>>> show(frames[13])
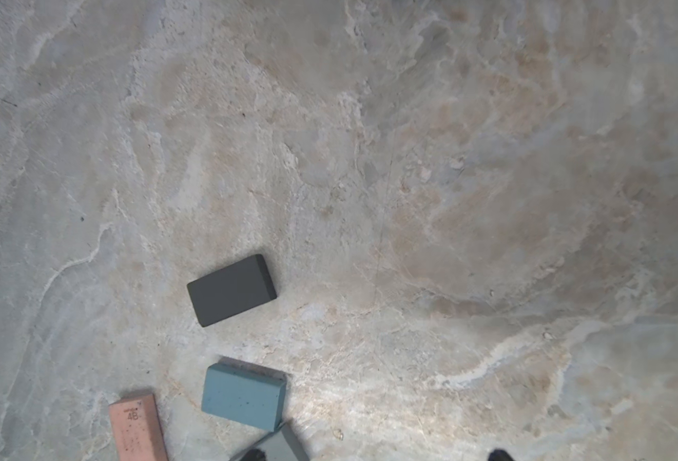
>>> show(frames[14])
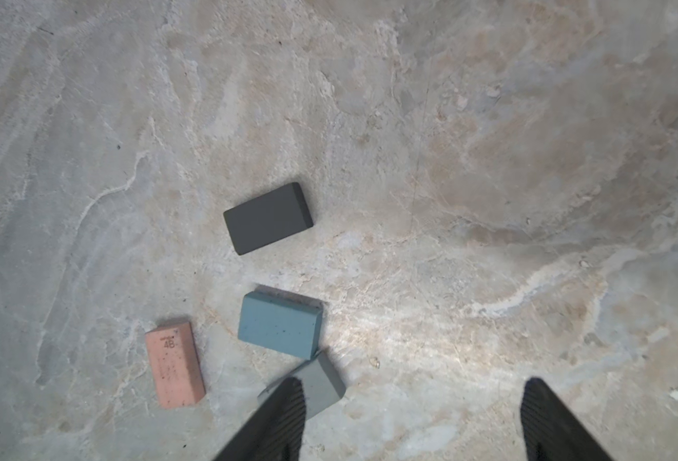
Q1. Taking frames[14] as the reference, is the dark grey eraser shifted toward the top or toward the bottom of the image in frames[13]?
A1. toward the bottom

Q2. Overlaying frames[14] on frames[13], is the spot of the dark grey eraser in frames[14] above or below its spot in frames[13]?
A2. above

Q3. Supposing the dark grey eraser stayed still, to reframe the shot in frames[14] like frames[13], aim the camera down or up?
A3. up

